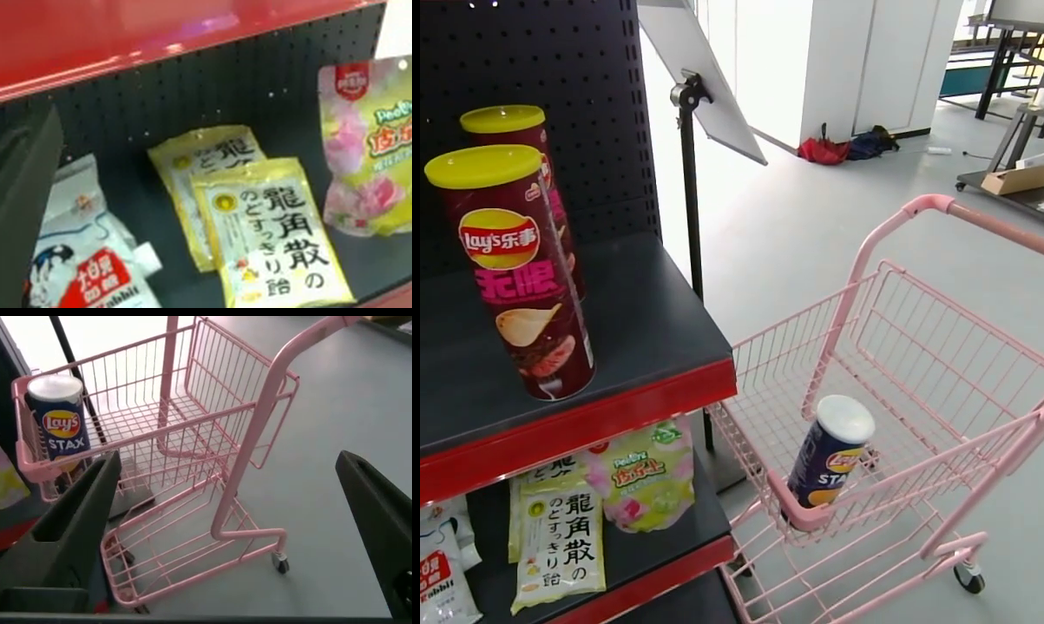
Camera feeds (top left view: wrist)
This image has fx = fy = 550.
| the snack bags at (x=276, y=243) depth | 56.9 cm |
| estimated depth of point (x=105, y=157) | 67.1 cm |
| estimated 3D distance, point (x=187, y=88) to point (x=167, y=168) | 10.0 cm |
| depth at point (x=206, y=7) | 21.2 cm |
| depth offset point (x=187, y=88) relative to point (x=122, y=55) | 45.8 cm |
